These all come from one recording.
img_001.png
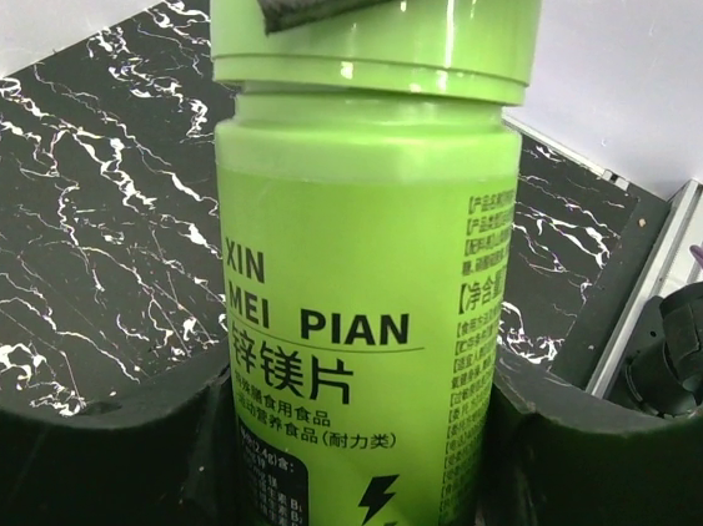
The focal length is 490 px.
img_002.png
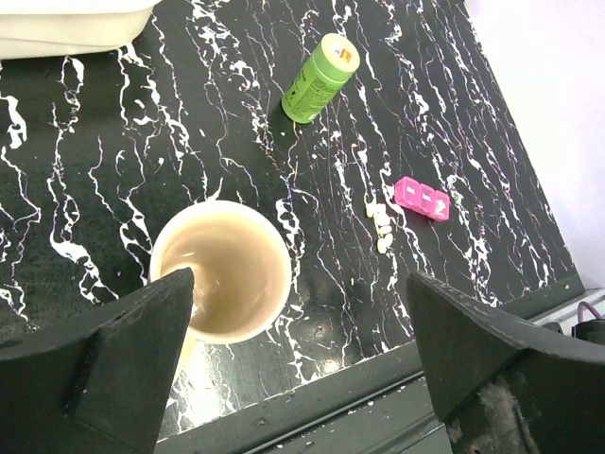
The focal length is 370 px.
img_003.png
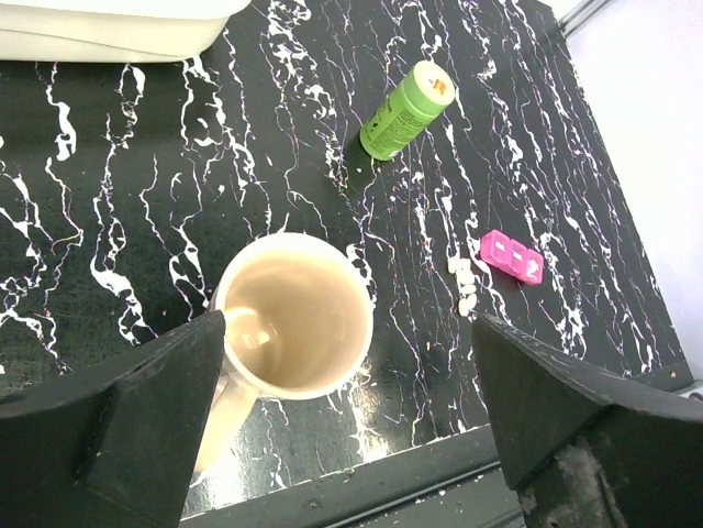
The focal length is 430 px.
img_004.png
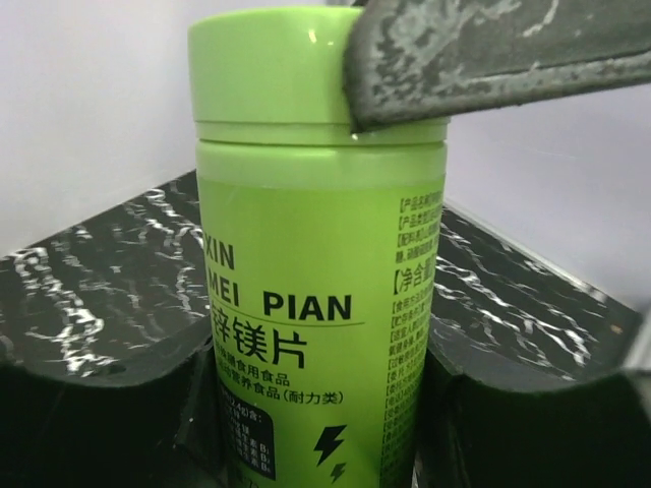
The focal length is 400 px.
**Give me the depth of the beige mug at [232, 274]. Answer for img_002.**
33.2 cm

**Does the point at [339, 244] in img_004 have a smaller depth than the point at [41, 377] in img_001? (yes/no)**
yes

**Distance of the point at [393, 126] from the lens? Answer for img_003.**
43.7 cm

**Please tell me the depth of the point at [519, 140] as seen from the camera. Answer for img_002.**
72.9 cm

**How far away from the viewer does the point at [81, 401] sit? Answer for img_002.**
7.4 cm

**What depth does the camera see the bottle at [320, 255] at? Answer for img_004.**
6.7 cm

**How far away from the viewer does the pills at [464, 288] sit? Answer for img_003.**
48.3 cm

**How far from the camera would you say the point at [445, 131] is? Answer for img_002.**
62.2 cm

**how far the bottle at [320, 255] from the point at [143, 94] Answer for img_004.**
65.0 cm

